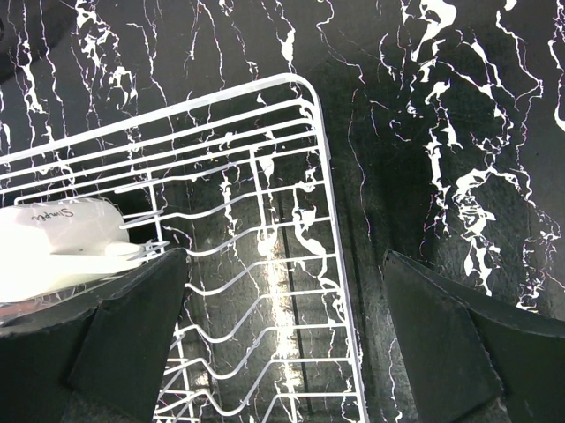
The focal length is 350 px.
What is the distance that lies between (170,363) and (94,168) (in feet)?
0.757

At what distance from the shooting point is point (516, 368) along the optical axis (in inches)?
2.46

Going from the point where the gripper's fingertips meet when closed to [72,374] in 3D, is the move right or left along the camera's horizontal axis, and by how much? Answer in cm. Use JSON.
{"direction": "left", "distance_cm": 4.4}

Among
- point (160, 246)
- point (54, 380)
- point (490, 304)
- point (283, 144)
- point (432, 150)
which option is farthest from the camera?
point (160, 246)

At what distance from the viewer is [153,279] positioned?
11.6cm

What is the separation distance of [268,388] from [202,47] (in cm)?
34.0

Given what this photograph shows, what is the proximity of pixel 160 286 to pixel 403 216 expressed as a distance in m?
0.222

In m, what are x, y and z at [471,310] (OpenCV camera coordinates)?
(0.045, 0.023, 0.082)

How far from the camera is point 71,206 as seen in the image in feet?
1.001

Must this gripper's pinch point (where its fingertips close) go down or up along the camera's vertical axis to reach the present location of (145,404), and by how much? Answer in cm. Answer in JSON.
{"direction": "down", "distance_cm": 4.1}

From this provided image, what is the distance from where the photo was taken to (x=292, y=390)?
32.5cm

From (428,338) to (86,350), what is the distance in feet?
0.299

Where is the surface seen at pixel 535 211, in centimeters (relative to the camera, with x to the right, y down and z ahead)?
(19.0, -0.3, 26.0)

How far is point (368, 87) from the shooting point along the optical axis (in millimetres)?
293

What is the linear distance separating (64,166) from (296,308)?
31.2 centimetres

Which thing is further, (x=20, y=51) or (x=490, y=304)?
(x=20, y=51)

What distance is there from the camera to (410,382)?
11.7 cm

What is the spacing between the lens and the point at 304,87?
0.309 metres

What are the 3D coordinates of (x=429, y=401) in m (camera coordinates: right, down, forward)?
(0.043, 0.056, 0.102)

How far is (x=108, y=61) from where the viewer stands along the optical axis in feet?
1.224

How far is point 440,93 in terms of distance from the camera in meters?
0.276

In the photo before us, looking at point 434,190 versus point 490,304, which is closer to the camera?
point 490,304

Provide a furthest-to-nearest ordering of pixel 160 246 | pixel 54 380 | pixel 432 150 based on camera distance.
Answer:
pixel 160 246, pixel 432 150, pixel 54 380

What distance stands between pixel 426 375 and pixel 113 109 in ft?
1.282

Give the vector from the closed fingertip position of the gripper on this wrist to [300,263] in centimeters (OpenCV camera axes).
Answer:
(1.5, 2.4, 16.8)

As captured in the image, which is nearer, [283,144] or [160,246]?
[283,144]

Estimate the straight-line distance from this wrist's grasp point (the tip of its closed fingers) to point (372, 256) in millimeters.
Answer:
168
